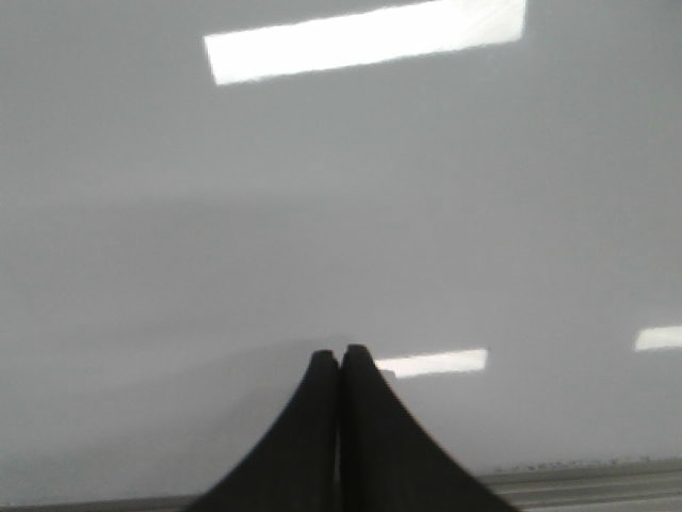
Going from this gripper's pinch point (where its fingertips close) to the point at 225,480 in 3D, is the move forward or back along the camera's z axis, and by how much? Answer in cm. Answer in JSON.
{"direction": "back", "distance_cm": 4.9}

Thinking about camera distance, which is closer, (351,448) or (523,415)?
(351,448)

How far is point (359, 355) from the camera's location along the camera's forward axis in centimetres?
10.7

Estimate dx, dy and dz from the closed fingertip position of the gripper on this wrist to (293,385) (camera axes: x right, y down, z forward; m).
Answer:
(-0.020, 0.022, 0.082)

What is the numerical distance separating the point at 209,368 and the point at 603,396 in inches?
5.55

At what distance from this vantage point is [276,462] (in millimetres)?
72

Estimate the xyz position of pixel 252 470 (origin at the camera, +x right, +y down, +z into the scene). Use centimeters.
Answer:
(-1.1, 3.0, 7.0)

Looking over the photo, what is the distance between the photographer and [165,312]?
0.183m

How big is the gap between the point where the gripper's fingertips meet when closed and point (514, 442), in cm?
10.6

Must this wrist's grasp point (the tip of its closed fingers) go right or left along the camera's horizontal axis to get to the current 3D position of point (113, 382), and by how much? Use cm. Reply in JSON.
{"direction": "left", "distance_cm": 8.3}

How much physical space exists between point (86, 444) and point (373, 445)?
0.505 feet

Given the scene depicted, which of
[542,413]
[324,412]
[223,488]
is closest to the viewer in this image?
[223,488]

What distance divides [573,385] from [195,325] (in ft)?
0.442

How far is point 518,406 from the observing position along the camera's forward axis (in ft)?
0.622

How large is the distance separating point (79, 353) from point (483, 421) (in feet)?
0.476

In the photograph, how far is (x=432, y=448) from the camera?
7.4 cm

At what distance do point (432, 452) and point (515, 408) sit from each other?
0.128 meters

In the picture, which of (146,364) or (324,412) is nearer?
(324,412)

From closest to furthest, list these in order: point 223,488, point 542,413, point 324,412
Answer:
point 223,488 < point 324,412 < point 542,413

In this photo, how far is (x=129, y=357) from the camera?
187 mm

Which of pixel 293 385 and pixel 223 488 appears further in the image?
pixel 293 385

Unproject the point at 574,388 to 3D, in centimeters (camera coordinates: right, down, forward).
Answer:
(8.3, 5.1, 18.5)

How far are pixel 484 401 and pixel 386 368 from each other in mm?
37

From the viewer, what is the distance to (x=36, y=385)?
0.181m

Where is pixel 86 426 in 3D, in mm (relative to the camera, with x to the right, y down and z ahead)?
(-89, 65, 188)

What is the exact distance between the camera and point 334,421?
0.283ft

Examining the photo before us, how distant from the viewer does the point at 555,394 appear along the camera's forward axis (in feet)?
0.611
